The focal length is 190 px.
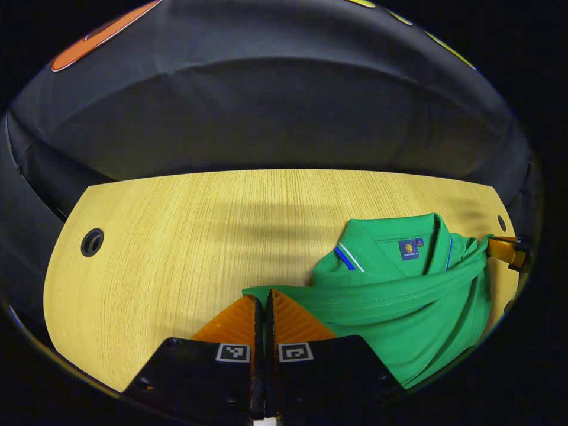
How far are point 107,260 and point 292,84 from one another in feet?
1.025

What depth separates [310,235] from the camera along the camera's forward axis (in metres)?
0.178

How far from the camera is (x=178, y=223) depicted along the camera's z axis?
18.2cm

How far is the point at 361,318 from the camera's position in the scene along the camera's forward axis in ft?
0.413

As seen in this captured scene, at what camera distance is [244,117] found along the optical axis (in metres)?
0.196

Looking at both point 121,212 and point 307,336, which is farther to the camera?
point 121,212

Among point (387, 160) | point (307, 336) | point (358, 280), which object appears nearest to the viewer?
point (307, 336)

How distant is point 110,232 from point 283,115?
0.912 feet

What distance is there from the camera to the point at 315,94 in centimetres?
17.3

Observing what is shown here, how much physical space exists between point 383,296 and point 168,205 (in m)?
0.255

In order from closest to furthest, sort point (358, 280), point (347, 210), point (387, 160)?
point (358, 280) → point (347, 210) → point (387, 160)

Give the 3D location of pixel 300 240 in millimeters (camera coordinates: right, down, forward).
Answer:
(15, 29, 174)

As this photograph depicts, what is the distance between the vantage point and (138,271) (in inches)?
5.59

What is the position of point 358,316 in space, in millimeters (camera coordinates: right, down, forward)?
(64, 97, 127)

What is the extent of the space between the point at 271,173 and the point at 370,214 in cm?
13.3

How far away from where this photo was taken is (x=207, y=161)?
24.8cm

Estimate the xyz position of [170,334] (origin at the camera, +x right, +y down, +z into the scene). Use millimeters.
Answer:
(-95, 120, 109)

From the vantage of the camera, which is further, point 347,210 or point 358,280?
point 347,210

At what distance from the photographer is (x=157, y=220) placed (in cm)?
18.3

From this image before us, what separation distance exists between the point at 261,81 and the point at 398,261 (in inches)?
10.15

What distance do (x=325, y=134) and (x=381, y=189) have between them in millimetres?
108

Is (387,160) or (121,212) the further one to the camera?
(387,160)

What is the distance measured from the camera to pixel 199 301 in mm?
132
